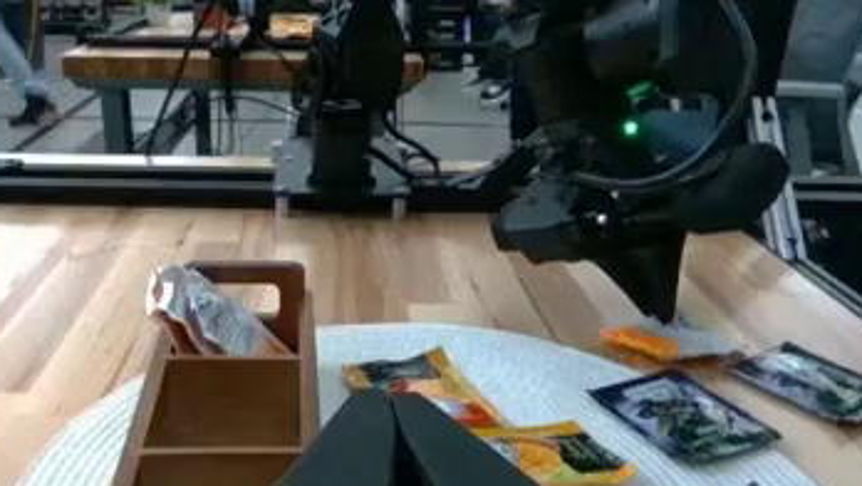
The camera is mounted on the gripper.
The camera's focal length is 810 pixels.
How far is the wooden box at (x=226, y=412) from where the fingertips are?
27.9 centimetres.
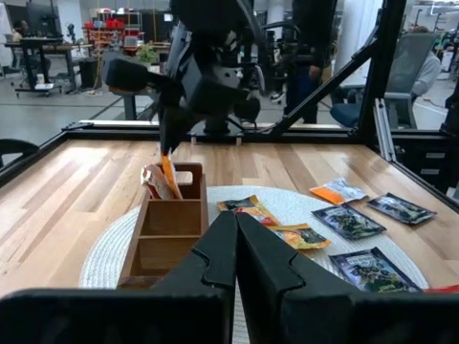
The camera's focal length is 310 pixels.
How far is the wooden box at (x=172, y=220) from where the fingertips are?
27.9 centimetres.
